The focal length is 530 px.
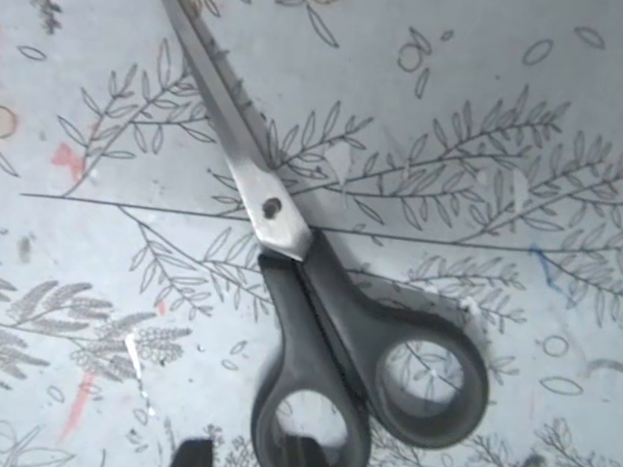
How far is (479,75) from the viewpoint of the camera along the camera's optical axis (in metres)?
0.132

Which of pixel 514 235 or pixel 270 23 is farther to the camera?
pixel 514 235

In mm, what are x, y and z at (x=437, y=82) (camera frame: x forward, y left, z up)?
(131, -30, 35)

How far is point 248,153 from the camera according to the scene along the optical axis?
133 millimetres

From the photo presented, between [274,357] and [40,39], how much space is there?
99mm

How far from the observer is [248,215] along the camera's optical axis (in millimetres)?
138

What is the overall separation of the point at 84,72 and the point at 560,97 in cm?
11.7

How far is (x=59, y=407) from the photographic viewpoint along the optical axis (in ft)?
0.495

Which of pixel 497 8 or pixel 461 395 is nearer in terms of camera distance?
pixel 497 8

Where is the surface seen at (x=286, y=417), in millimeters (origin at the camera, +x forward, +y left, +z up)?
(157, 8, -47)

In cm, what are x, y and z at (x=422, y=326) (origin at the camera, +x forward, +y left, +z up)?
(14.5, -2.7, -2.1)

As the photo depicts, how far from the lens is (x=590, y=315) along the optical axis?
0.503ft

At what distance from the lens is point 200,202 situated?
5.36 inches

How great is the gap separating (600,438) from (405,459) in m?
0.053

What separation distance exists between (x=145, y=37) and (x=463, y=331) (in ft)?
0.359

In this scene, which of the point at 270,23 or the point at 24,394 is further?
the point at 24,394

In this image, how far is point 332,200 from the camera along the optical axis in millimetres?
139

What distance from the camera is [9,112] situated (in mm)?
125

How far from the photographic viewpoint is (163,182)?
5.27 inches

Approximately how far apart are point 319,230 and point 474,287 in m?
0.044
